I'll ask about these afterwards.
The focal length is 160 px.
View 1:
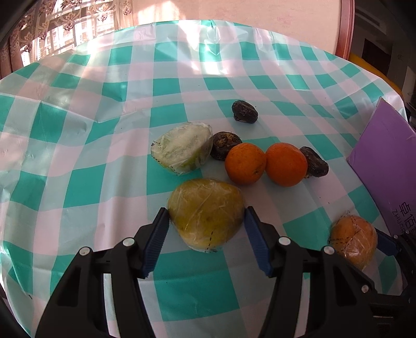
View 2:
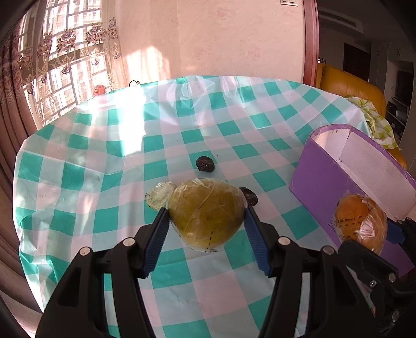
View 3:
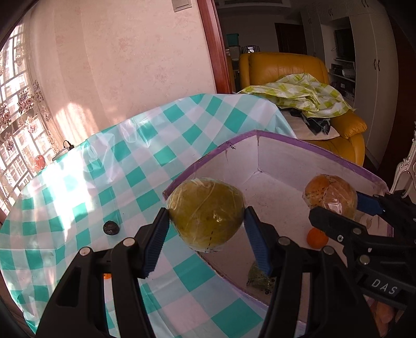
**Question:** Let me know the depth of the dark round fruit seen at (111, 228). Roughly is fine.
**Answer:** The depth is 12 in.

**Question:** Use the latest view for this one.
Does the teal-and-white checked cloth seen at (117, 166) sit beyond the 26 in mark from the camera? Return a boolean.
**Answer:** false

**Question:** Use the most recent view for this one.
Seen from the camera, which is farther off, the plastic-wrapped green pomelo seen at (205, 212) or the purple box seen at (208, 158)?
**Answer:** The purple box is more distant.

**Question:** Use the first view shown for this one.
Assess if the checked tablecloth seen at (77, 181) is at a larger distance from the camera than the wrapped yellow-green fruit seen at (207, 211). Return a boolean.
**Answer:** true

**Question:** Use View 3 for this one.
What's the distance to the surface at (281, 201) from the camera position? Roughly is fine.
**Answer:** Depth: 12 in.

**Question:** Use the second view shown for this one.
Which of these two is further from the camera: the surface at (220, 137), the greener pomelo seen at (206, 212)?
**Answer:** That's the surface at (220, 137).

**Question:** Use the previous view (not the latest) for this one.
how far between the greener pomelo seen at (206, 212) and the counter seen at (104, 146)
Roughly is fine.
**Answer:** Close to 16 in.

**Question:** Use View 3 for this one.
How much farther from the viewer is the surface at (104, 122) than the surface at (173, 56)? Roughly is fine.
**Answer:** Around 11 in, I think.

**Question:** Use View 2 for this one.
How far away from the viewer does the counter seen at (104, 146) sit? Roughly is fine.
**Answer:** 15 in, roughly.

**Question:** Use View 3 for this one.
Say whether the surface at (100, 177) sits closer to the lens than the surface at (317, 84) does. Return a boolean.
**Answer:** true

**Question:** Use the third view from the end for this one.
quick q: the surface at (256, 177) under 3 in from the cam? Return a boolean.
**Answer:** false

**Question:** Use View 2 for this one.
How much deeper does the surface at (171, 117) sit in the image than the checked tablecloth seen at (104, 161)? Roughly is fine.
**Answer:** 5 in more distance.

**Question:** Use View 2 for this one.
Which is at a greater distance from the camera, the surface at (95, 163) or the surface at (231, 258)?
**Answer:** The surface at (95, 163) is more distant.

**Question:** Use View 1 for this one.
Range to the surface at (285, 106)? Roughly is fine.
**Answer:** Roughly 11 in.

